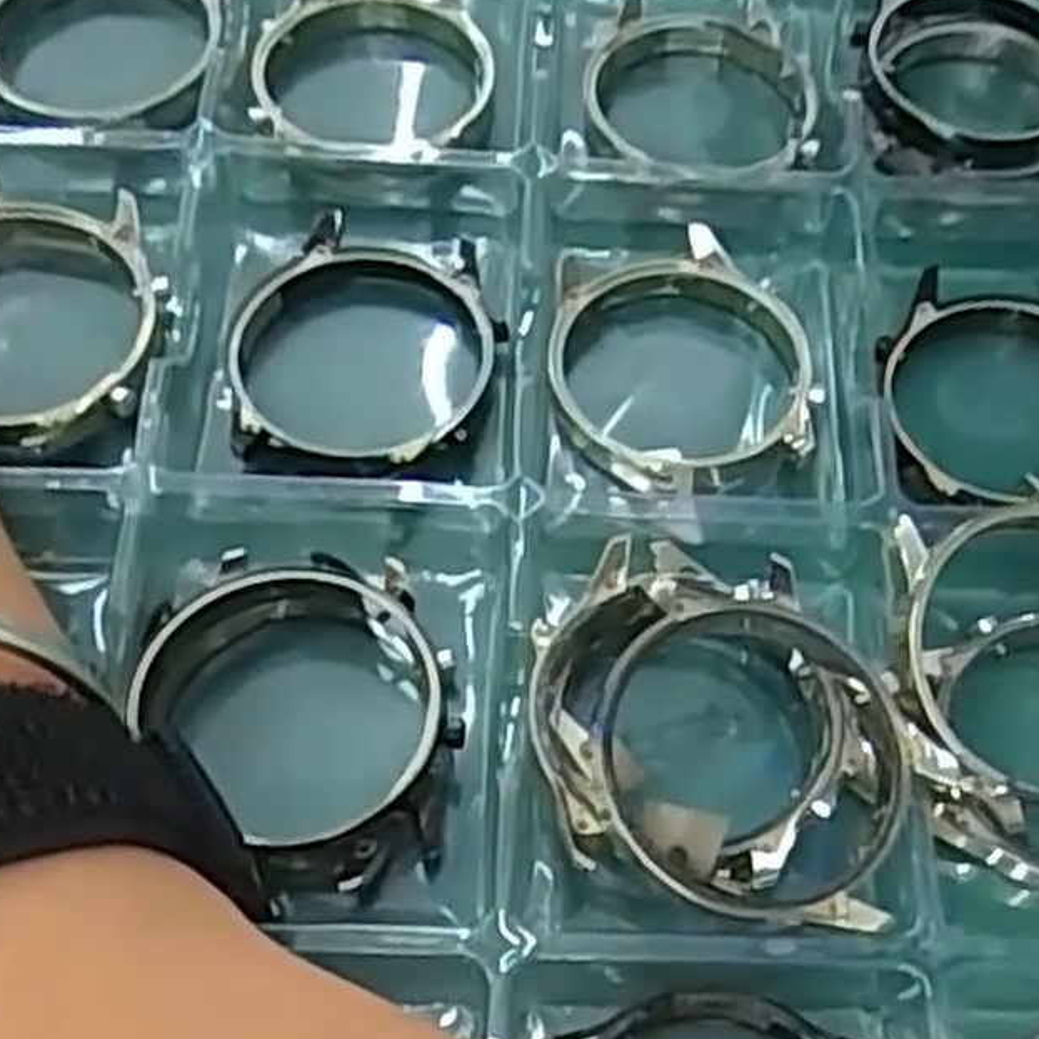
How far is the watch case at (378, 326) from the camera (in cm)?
22.8
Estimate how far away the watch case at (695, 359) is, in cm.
23.2
